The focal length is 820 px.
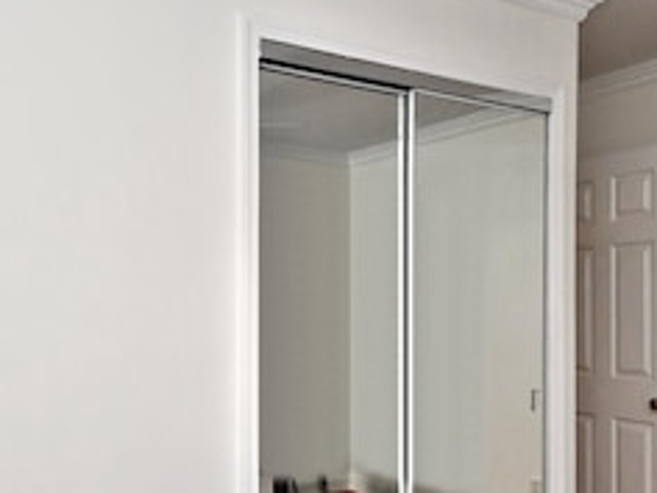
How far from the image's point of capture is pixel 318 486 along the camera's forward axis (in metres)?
2.84

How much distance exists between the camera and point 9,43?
7.15 ft

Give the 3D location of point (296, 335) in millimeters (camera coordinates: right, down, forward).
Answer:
(-111, 314, 2811)

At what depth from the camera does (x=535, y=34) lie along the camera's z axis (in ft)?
10.7

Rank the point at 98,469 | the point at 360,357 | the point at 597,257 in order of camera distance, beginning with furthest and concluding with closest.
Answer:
the point at 597,257
the point at 360,357
the point at 98,469

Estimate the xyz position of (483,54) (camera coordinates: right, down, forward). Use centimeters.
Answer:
(57, -70, 310)

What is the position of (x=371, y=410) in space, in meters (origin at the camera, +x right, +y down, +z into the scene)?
(0.16, 0.61, 2.97)

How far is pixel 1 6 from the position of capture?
2.18 metres

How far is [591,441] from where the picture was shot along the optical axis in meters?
4.17

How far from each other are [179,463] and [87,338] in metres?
0.46

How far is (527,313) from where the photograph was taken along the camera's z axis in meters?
3.29

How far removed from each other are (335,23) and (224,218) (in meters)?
0.77

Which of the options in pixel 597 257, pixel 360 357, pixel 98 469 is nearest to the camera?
pixel 98 469

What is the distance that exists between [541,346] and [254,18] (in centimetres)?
169

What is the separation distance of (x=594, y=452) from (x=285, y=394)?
7.01 ft

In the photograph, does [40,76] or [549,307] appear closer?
[40,76]

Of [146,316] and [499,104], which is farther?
[499,104]

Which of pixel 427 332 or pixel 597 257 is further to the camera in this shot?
pixel 597 257

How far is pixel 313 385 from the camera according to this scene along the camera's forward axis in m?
2.85

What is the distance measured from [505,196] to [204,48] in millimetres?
1387

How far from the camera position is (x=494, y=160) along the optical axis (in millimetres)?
3274

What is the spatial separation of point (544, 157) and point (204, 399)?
1.75m

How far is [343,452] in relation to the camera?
2901 millimetres
